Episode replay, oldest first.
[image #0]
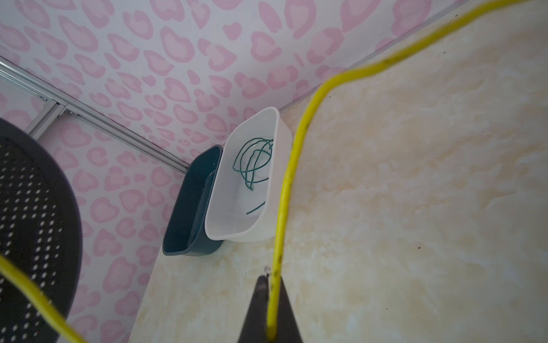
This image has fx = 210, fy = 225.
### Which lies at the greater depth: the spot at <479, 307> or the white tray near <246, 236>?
white tray near <246, 236>

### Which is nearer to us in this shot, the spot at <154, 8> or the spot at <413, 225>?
spot at <413, 225>

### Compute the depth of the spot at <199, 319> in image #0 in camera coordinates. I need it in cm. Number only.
38.1

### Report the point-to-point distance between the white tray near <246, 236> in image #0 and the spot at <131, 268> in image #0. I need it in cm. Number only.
54.1

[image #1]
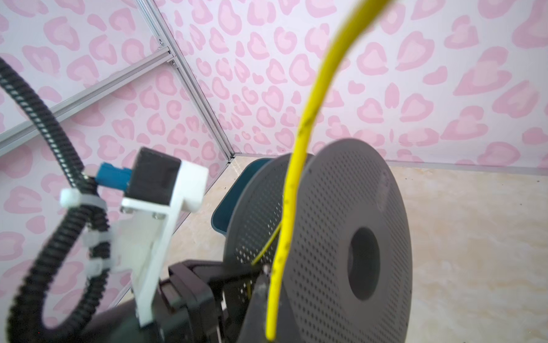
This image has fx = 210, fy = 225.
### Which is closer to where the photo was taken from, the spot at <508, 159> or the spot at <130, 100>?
spot at <508, 159>

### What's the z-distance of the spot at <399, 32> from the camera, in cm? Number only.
38.6

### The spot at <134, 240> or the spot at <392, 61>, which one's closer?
spot at <134, 240>

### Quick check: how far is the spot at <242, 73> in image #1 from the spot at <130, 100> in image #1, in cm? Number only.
32.9

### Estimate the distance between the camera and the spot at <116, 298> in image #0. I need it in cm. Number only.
58.8

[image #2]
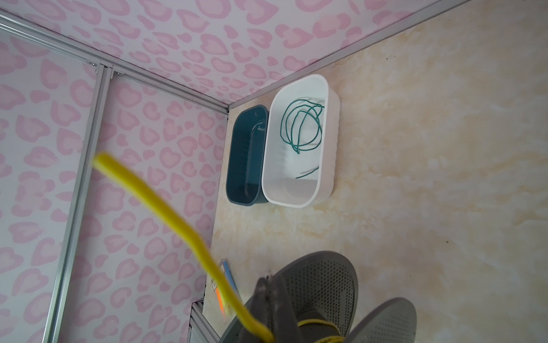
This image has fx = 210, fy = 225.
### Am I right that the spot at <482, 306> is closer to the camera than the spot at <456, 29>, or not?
yes

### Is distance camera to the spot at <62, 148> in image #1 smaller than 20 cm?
yes

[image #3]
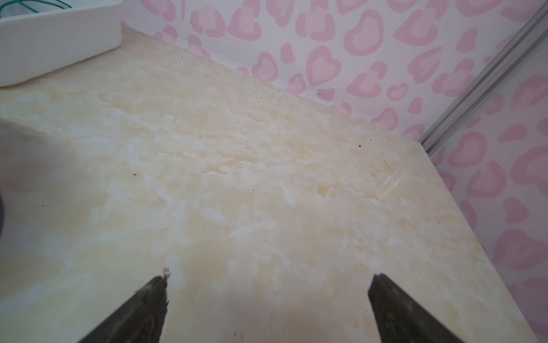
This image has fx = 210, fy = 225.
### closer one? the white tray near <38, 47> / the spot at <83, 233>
spot at <83, 233>

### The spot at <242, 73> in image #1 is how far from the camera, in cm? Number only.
60.7

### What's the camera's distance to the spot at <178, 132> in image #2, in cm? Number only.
76.0

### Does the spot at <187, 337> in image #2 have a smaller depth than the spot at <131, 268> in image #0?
no

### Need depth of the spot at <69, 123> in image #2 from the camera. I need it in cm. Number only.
56.6

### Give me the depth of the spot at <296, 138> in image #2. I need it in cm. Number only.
50.0

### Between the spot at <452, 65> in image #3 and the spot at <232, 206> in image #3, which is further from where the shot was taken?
spot at <452, 65> in image #3

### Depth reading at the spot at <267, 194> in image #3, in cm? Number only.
23.9

